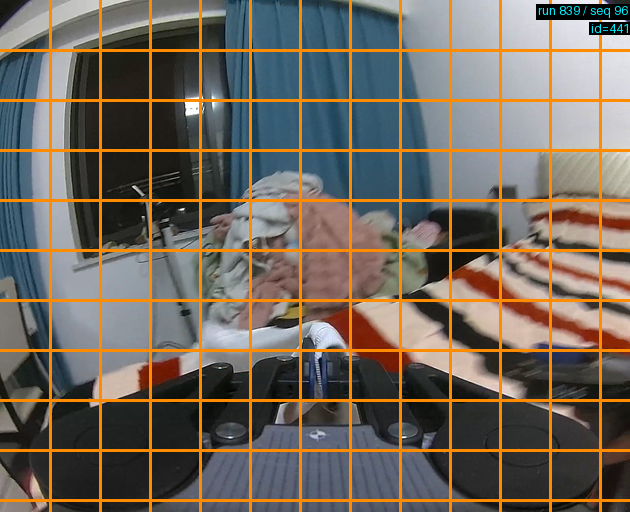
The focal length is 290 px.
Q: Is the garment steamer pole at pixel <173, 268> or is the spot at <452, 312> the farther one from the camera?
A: garment steamer pole at pixel <173, 268>
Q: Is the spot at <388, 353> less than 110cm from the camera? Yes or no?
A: yes
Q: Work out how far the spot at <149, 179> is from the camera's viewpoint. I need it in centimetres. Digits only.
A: 145
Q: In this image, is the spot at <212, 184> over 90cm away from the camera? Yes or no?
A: yes
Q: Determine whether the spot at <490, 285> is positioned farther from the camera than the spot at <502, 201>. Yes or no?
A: no
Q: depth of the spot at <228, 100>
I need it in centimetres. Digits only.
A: 151
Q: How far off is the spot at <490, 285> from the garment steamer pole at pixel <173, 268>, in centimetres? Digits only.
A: 119
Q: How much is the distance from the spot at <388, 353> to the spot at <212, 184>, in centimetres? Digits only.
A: 152
